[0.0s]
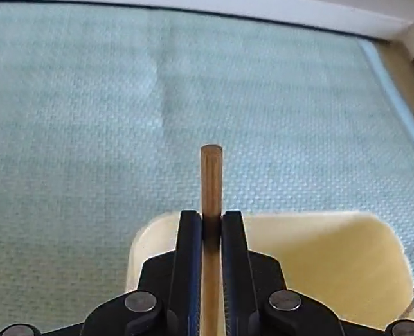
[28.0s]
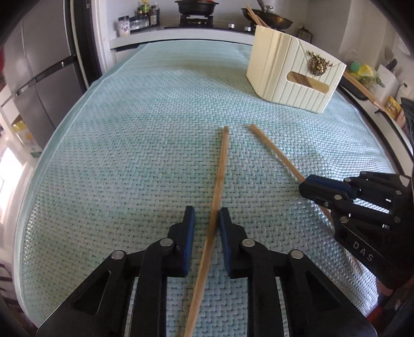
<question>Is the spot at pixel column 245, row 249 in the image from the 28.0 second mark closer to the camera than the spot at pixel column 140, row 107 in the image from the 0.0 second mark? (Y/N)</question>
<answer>Y</answer>
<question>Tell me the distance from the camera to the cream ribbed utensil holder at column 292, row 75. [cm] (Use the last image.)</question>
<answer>Roughly 19.5 cm</answer>
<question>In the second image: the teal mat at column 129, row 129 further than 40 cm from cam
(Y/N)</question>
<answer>N</answer>
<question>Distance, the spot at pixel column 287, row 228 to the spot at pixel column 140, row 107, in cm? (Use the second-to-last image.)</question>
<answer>Roughly 25.1 cm</answer>
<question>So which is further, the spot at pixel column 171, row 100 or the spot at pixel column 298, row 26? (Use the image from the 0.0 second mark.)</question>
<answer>The spot at pixel column 298, row 26</answer>
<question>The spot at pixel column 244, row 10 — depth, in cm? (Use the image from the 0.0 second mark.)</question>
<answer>Roughly 56.5 cm</answer>
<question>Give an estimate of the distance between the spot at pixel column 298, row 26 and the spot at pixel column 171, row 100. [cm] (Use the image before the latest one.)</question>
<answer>Roughly 28.7 cm</answer>
